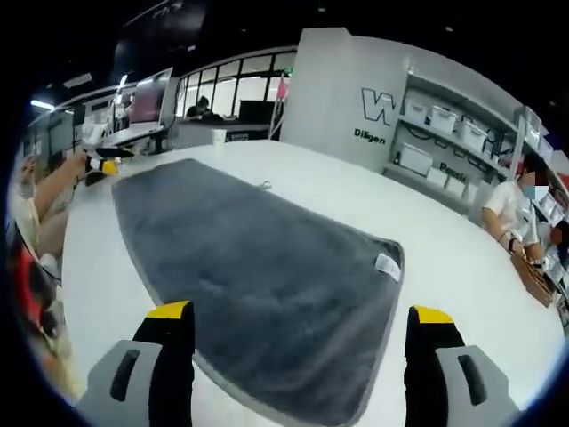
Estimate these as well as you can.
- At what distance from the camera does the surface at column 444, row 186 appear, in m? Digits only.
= 1.640
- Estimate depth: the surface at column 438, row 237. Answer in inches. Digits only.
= 16.5
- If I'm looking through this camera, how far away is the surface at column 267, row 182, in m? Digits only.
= 0.506
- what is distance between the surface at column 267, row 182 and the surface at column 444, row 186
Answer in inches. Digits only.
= 84.5
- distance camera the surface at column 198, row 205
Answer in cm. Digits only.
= 33.7
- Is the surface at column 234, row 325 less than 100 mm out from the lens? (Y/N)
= N
